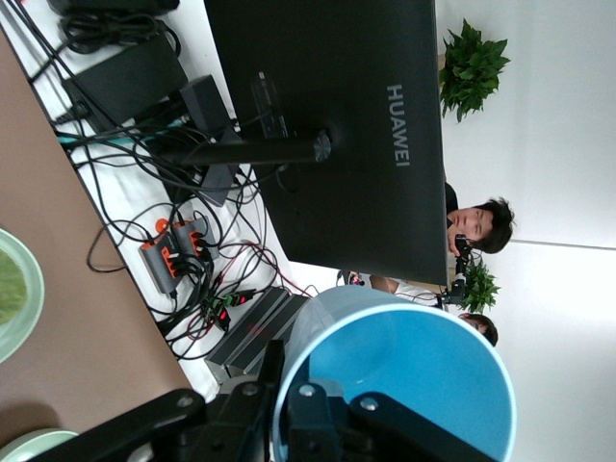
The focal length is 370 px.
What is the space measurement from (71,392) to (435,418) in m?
0.596

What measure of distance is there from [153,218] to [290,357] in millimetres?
598

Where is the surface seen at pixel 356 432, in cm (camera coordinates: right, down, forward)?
(1.3, 5.7, 10.8)

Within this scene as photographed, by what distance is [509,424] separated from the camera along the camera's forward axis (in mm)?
131

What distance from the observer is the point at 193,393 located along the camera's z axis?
0.115 m

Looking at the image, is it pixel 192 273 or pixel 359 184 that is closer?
pixel 359 184

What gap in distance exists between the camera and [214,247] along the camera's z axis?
2.442 ft

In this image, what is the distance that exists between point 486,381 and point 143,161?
625 millimetres

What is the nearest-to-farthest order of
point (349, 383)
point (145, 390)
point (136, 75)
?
point (349, 383) < point (136, 75) < point (145, 390)

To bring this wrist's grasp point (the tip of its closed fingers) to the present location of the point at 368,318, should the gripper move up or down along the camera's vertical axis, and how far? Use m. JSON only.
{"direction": "up", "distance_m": 0.019}

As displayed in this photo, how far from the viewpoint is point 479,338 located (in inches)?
5.33

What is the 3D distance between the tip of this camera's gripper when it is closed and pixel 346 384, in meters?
0.051

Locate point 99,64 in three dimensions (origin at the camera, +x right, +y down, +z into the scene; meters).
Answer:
(-0.309, -0.249, 0.541)

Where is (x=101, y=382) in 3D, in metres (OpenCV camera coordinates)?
(-0.339, 0.238, 0.598)

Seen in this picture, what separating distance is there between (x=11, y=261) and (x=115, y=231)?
158mm

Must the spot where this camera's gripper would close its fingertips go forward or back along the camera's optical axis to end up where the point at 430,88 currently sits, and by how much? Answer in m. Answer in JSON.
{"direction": "forward", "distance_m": 0.265}

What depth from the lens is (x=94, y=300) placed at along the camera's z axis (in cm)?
58.0

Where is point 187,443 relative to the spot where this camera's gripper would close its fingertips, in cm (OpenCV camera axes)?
(-2.5, -0.2, -5.7)

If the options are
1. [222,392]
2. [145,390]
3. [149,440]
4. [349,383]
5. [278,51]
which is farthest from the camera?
[145,390]

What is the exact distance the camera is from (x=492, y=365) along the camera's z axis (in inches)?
5.36

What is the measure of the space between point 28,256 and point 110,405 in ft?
0.948

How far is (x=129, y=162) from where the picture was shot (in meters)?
0.611

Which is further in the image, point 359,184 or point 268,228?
point 268,228

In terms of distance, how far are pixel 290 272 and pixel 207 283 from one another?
0.311 m

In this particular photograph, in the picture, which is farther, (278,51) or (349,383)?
(278,51)

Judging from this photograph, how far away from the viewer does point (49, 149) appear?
20.17 inches

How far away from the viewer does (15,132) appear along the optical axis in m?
0.479
